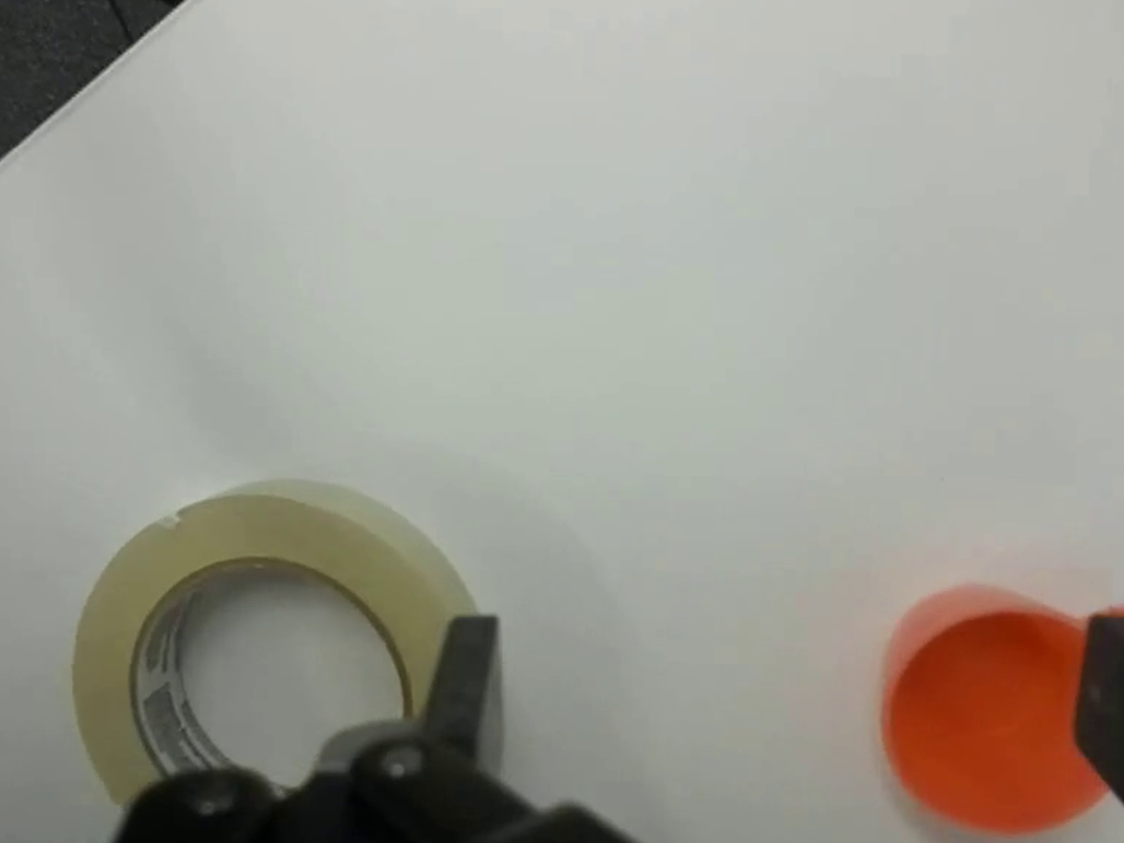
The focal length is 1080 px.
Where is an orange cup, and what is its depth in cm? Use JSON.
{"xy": [992, 770], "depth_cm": 29.8}
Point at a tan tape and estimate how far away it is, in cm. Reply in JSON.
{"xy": [309, 528], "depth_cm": 29.3}
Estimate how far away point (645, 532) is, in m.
0.306
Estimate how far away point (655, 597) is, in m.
0.309
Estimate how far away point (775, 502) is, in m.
0.300
